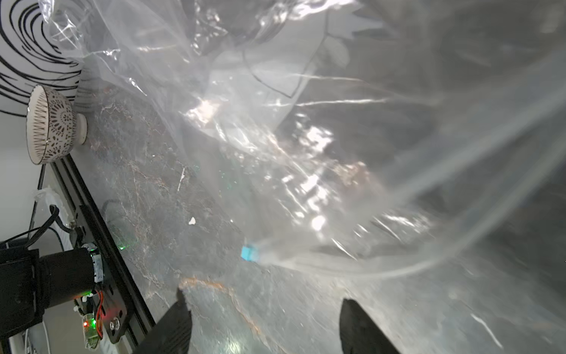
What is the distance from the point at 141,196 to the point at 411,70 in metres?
0.31

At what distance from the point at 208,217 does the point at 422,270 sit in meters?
0.18

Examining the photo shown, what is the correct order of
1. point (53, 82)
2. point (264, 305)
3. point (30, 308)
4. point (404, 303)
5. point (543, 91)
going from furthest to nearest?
point (53, 82), point (30, 308), point (264, 305), point (404, 303), point (543, 91)

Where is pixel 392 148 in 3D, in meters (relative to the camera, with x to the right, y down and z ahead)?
(0.066, -0.017, 0.160)

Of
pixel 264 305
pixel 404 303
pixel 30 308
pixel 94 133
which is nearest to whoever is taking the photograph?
pixel 404 303

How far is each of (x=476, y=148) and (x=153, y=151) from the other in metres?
0.30

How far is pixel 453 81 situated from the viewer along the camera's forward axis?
143 mm

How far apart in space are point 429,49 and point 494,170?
0.07 m

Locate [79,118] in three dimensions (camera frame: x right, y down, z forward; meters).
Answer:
(-0.332, -0.089, 0.386)

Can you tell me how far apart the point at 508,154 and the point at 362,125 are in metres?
0.07

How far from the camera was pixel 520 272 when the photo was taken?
0.13m

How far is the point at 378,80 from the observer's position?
0.532ft

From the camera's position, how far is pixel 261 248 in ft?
0.69

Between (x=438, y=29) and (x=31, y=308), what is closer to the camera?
(x=438, y=29)

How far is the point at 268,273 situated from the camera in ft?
0.69

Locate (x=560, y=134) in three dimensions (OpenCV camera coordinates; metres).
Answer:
(0.125, -0.018, 0.124)

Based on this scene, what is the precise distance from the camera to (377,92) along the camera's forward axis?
0.534 ft

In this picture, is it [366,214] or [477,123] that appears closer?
[477,123]

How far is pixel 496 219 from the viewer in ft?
0.45

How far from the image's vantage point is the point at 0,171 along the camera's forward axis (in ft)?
1.52

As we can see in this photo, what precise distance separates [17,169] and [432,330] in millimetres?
720

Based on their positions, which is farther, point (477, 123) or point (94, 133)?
point (94, 133)

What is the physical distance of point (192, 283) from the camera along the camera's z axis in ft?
0.85
